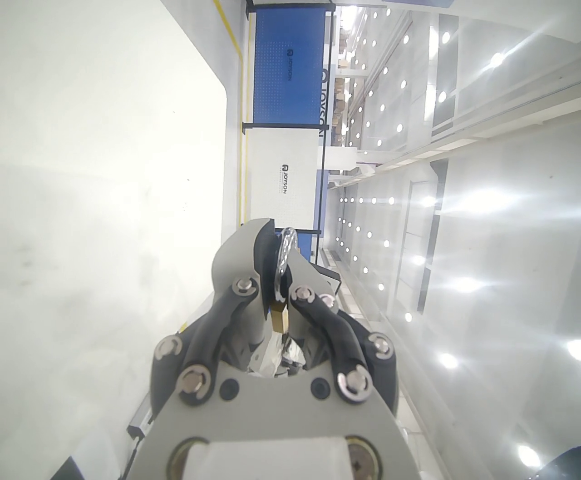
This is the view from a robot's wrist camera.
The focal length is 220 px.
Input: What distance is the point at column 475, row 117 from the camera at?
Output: ~3.00 m
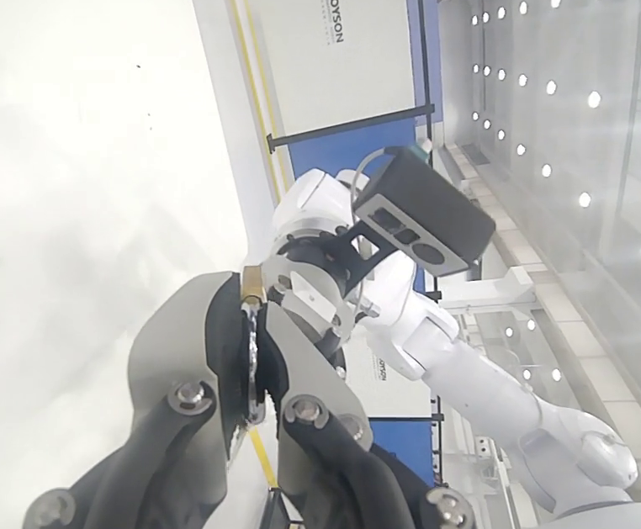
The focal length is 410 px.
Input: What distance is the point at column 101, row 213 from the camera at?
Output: ~0.35 m
